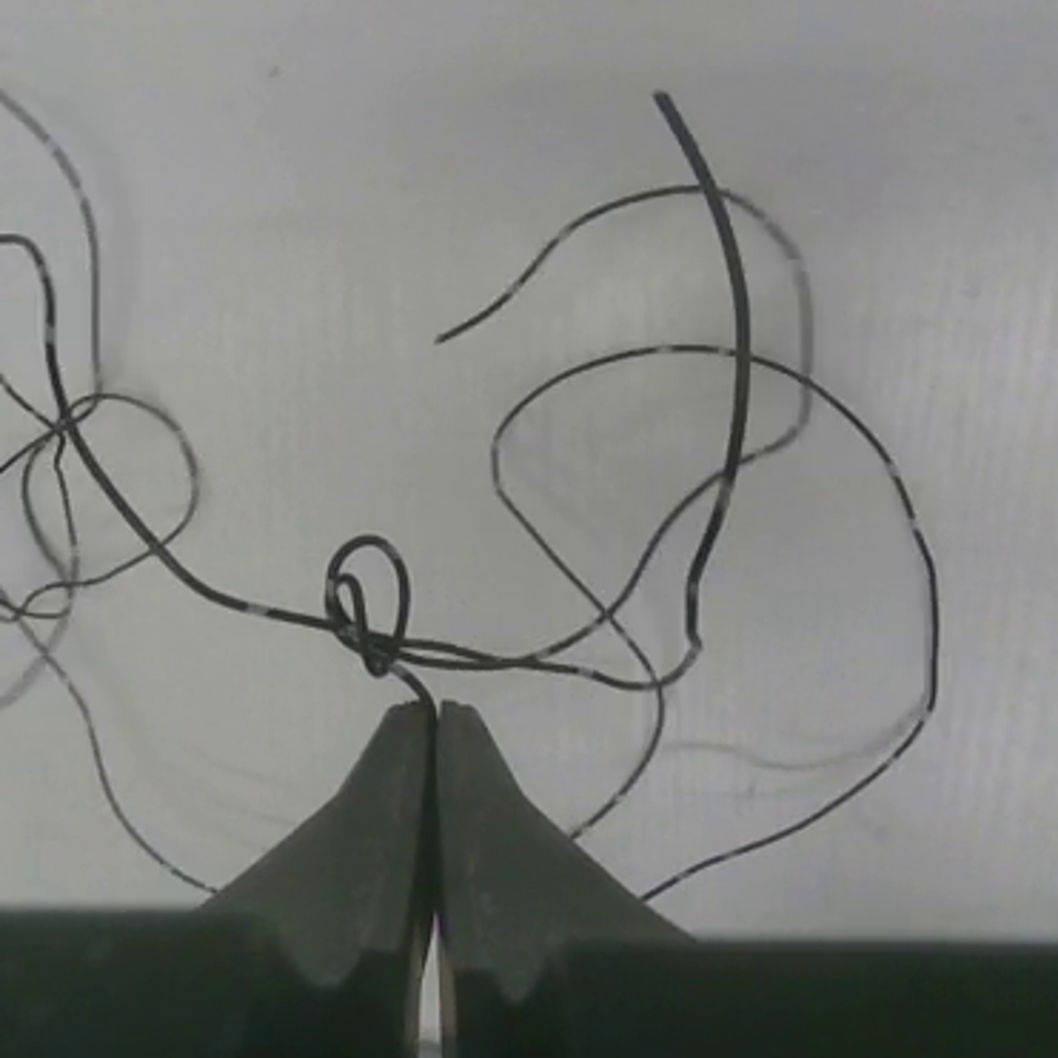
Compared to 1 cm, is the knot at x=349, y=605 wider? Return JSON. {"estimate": true}
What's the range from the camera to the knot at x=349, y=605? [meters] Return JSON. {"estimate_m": 0.314}
